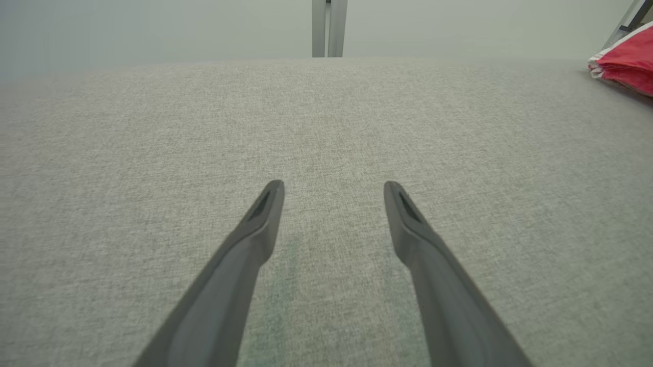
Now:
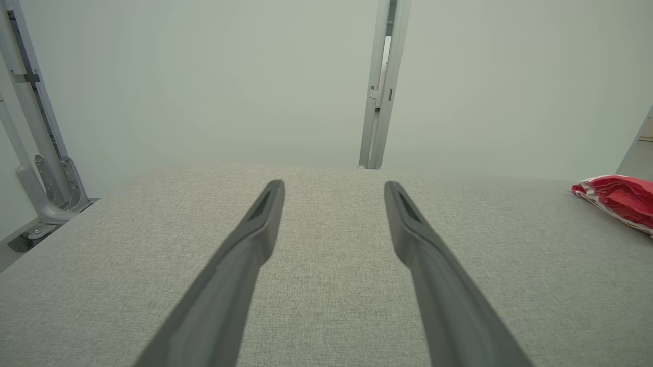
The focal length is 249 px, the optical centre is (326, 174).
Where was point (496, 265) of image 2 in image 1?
[554, 185]
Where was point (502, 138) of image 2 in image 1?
[489, 13]
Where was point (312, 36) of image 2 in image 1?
out of view
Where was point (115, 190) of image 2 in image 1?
out of view
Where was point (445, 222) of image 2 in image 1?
[456, 121]
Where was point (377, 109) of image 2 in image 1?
out of view
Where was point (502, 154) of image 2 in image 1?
[487, 35]
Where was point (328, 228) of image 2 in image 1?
[254, 158]
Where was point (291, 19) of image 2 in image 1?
out of view
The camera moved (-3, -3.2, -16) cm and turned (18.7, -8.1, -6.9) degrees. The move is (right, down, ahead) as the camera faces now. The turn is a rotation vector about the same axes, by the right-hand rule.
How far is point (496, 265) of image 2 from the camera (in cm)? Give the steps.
In image 1: (554, 185)
Lens distortion: too large to triangulate
Estimated depth ≈ 28.8 cm
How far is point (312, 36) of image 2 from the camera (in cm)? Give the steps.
In image 1: out of view, so can't triangulate
Estimated depth ≈ 69.4 cm
